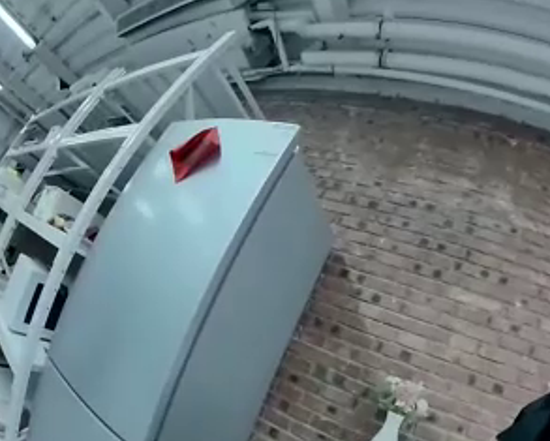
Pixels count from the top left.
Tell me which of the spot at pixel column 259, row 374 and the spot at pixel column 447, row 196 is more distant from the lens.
The spot at pixel column 447, row 196
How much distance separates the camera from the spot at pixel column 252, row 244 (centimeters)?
70.0 centimeters
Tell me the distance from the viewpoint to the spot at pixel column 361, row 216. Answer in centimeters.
123.5 centimeters
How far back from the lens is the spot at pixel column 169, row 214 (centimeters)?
74.9 centimeters
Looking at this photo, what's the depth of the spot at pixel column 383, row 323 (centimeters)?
94.0 centimeters
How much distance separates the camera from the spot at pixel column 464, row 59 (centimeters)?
123.1 centimeters
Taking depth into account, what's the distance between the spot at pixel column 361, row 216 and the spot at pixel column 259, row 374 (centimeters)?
78.8 centimeters
